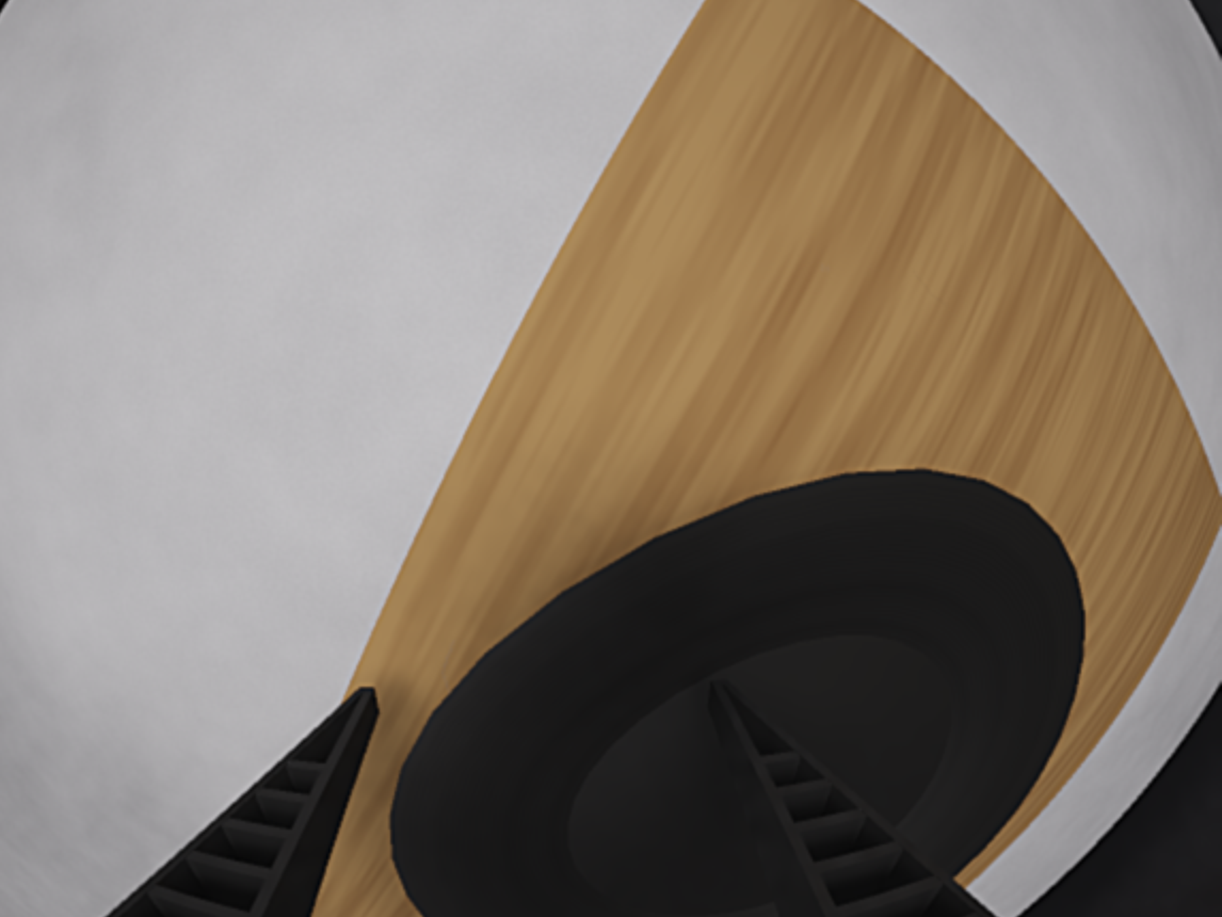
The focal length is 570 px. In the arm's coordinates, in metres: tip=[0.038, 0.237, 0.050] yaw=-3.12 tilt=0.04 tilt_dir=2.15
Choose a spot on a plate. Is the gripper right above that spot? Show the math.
Plate: at (621, 764)
Where the gripper would land: (542, 697)
Error right in the picture ≈ 0.020 m
Error up in the picture ≈ -0.033 m
Picture right, in the arm's axes = (cos(yaw), sin(yaw)) = (cos(-3.12), sin(-3.12)) = (-1.000, -0.022)
Picture up, in the arm's axes = (-sin(yaw), cos(yaw)) = (0.022, -1.000)
Move = error right · picture right + error up · picture up = 0.020 · (-1.000, -0.022) + (-0.033) · (0.022, -1.000) = (-0.021, 0.033) m
Goal = tip + move = (0.038, 0.237) + (-0.021, 0.033) = (0.017, 0.270) m
Distance to move = √((-0.021)² + 0.033²) = 0.039 m
Lined up (within 0.02 m)? 0.039 ≥ 0.02, so no
